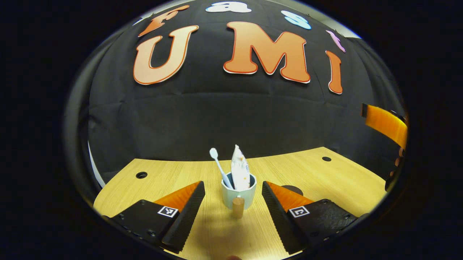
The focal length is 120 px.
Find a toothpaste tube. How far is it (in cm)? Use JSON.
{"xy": [240, 170], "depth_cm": 22.2}
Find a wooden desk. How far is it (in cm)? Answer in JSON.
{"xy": [174, 173], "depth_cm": 40.7}
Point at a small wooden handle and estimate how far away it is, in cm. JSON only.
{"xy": [238, 207], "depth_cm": 17.4}
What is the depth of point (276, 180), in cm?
36.6
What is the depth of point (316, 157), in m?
0.48
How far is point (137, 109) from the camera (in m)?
0.38
